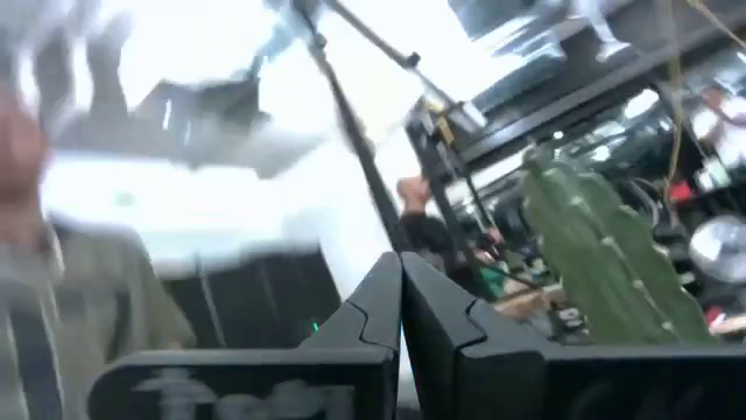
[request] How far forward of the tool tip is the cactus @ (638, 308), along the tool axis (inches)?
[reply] Something like 4.4 in.
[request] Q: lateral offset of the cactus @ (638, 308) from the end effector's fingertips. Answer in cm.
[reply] It comes to 16.4 cm to the right.
